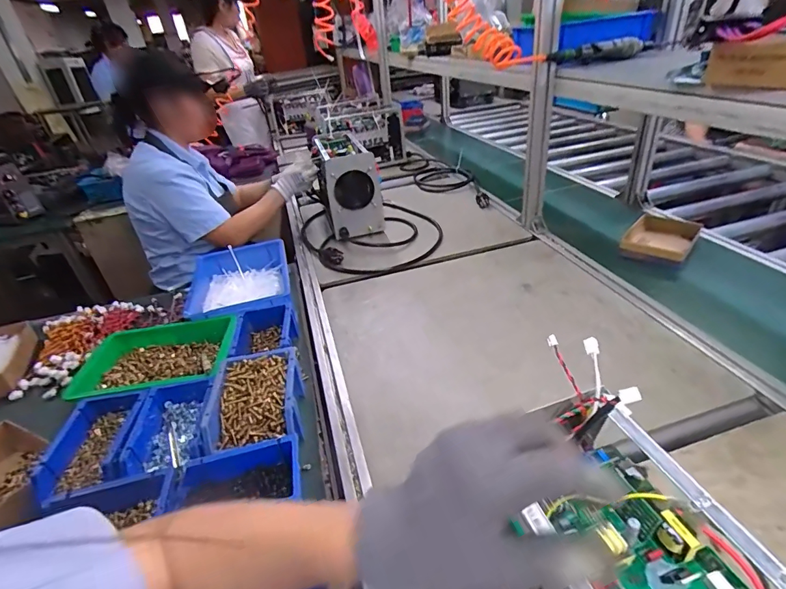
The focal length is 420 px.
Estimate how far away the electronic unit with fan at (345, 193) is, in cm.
127.8
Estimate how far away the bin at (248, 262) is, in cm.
96.5
